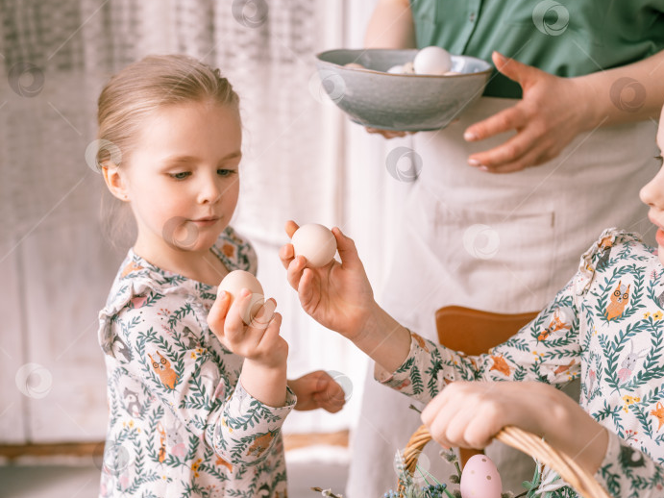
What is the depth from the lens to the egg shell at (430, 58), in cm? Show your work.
Edge pixels: (412, 62), (452, 62)
True size across the view ≈ 6.3 cm
Size in the image = 452 - 412 = 40 px
Focal length ≈ 740 px
Distance from the camera = focal length * true size / size in the image = 740 * 6.3 / 40 = 116.5 cm
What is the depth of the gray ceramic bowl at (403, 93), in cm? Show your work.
Edge pixels: (318, 72), (491, 72)
True size across the view ≈ 25.7 cm
Size in the image = 491 - 318 = 173 px
Distance from the camera = focal length * true size / size in the image = 740 * 25.7 / 173 = 109.9 cm
